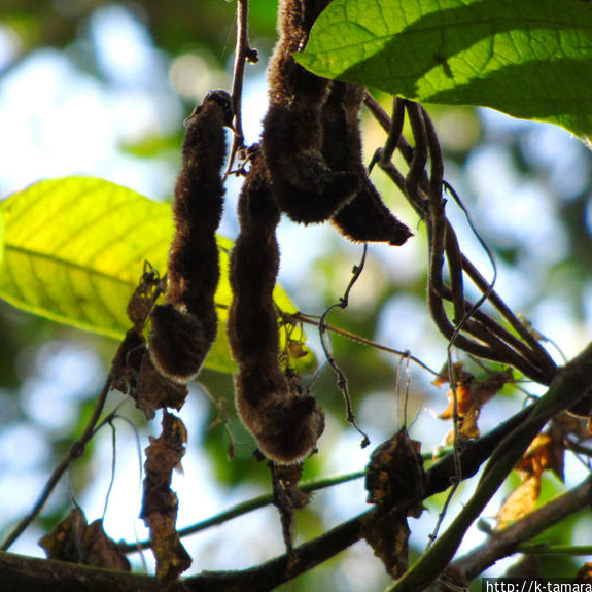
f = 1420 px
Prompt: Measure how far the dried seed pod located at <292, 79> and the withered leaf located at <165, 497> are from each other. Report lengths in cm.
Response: Around 11.8 cm.

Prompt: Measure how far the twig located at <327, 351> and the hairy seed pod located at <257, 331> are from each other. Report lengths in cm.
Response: Around 5.6 cm.

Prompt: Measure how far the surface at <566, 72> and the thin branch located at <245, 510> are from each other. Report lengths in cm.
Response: Around 16.8 cm.

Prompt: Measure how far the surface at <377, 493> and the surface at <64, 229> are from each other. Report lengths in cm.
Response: Around 18.7 cm.

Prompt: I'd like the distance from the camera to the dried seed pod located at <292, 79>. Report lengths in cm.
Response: Around 36.8 cm.

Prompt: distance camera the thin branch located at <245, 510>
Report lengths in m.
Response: Around 0.448 m.

